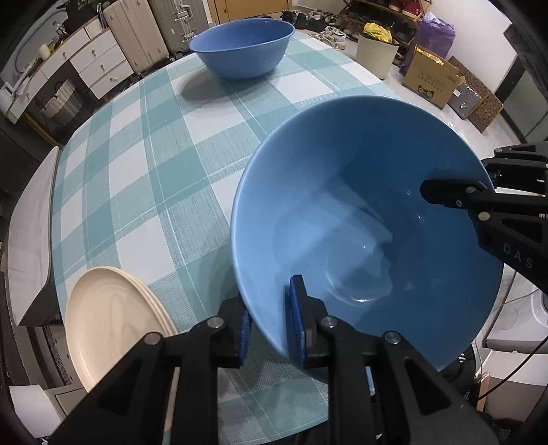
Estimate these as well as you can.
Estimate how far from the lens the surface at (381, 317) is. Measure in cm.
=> 14.7 centimetres
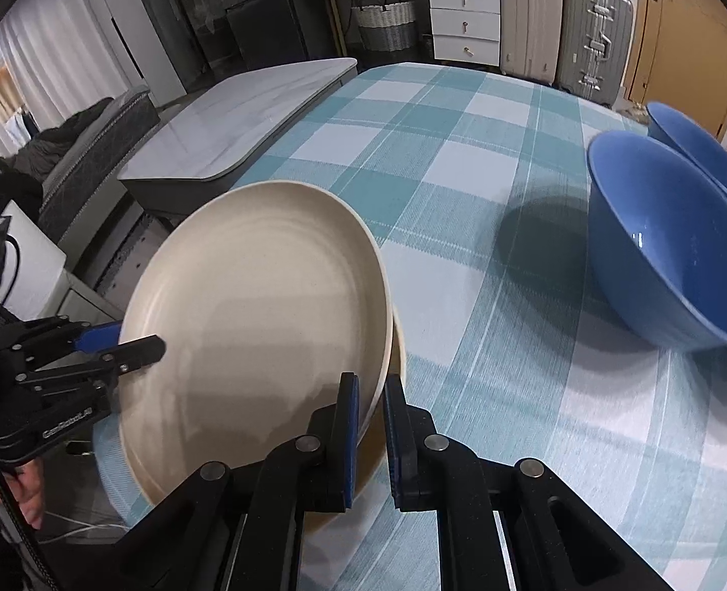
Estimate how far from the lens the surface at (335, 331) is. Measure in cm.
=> 15.2 centimetres
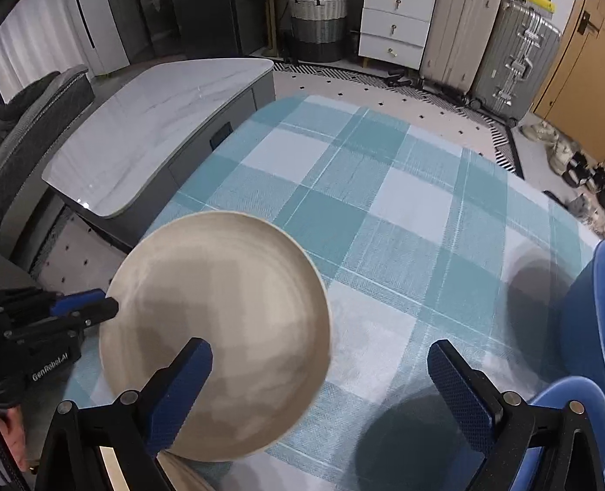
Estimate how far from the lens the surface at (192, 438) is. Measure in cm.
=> 14.8 centimetres
